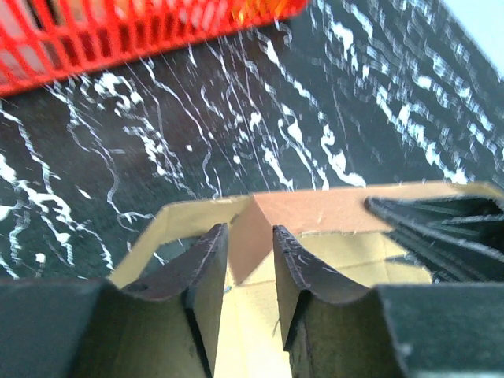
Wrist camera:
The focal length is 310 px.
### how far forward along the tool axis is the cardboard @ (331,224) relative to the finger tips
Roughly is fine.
0.02m.

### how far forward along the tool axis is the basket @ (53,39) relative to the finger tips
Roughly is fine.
0.15m.

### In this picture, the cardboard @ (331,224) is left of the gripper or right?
Right.

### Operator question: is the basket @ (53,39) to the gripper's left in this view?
Yep.

